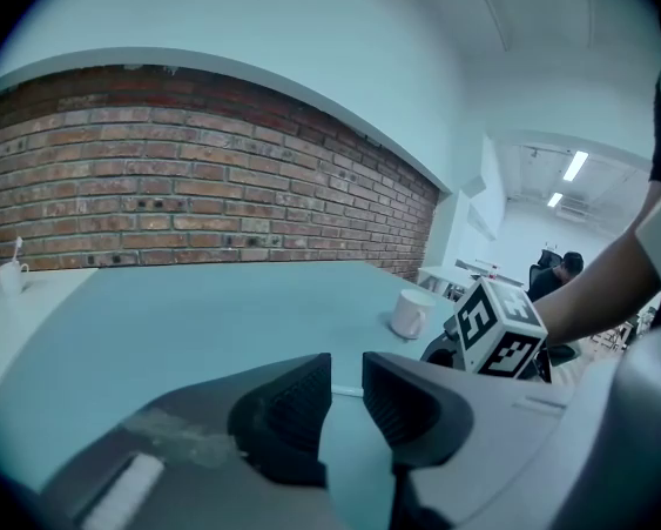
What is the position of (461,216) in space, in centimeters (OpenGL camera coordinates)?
(119.7, 44.1, -135.6)

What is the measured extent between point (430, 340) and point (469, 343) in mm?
257

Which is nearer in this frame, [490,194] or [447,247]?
[447,247]

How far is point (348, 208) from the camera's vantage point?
85.5cm

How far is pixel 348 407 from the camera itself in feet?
0.64

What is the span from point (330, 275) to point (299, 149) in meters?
0.52

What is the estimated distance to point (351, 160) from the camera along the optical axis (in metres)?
0.77

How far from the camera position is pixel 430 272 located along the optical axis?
1056 mm

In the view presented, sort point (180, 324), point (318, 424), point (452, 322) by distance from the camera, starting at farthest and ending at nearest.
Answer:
point (180, 324)
point (452, 322)
point (318, 424)

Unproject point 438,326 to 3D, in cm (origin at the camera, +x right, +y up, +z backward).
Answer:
(28.9, -16.6, -41.7)

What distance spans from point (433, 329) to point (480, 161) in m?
1.47

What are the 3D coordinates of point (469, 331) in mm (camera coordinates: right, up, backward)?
(139, -68, -144)

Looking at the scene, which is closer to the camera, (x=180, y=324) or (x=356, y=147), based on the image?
(x=180, y=324)

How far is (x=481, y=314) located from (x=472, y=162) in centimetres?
160.2

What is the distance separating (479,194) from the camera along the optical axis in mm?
1685

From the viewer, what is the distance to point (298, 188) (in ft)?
2.24

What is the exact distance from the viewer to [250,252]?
652 mm

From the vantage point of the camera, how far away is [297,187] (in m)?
0.68

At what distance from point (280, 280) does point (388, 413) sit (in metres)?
0.53

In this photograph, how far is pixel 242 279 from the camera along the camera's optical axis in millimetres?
516

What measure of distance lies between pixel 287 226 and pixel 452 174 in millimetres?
1367

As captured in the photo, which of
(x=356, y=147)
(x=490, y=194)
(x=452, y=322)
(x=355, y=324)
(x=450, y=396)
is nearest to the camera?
(x=450, y=396)

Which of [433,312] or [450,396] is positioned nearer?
[450,396]
